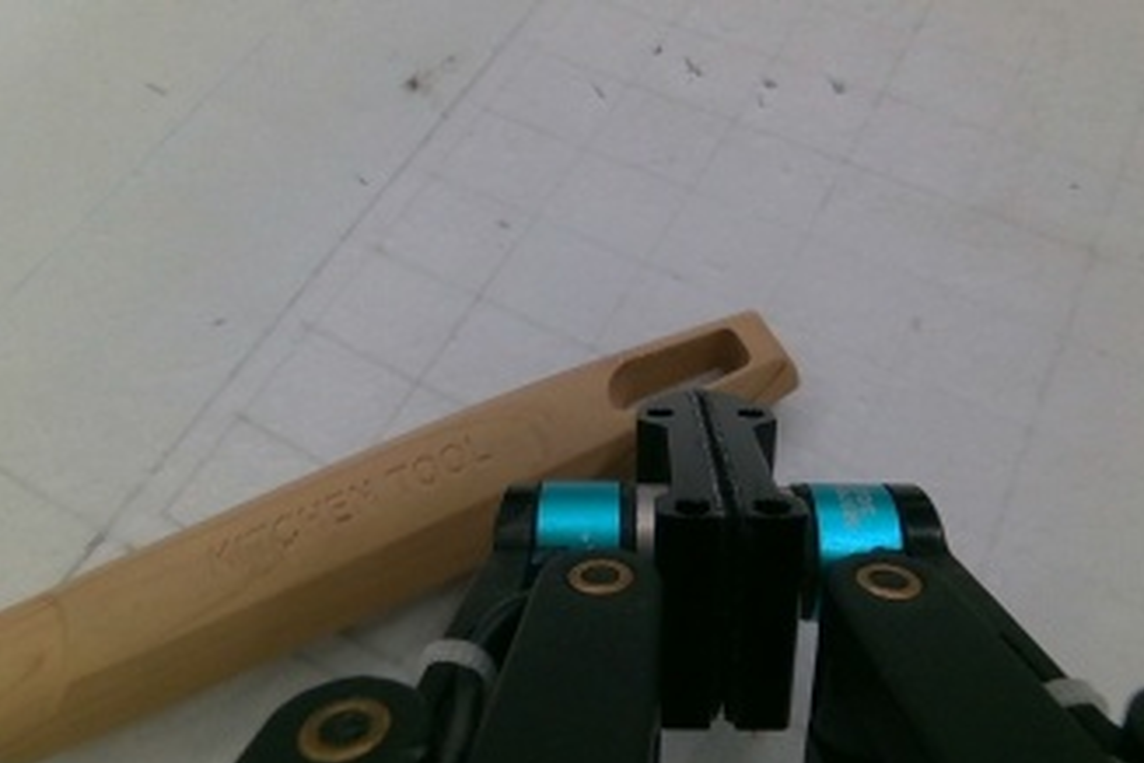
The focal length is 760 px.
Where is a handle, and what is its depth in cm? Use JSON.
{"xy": [341, 561], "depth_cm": 10.1}
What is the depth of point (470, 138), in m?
0.154
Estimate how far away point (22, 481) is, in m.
0.124
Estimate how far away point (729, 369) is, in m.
0.106
